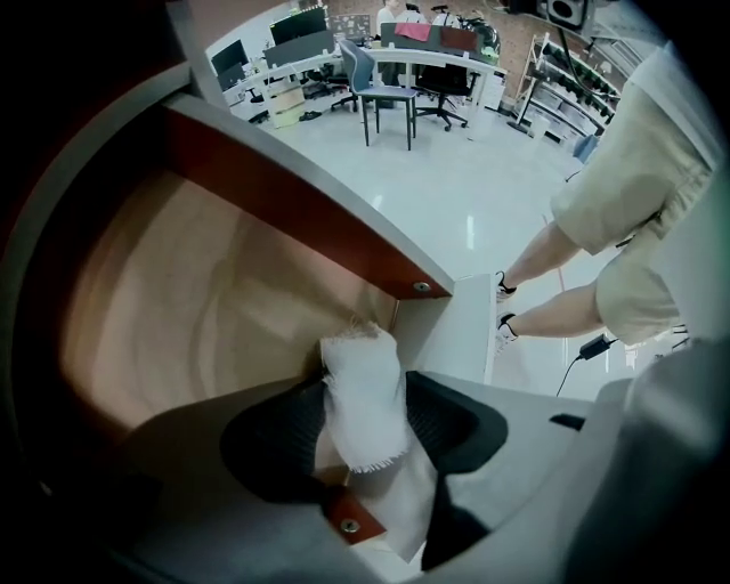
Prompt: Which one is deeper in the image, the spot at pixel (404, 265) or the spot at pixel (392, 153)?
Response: The spot at pixel (392, 153) lies farther out.

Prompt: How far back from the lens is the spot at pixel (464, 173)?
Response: About 1.029 m.

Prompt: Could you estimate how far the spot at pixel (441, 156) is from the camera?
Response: About 1.112 m.

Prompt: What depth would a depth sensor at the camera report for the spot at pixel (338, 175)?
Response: The depth is 1.060 m.

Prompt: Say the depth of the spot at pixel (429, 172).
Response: Roughly 1.037 m.

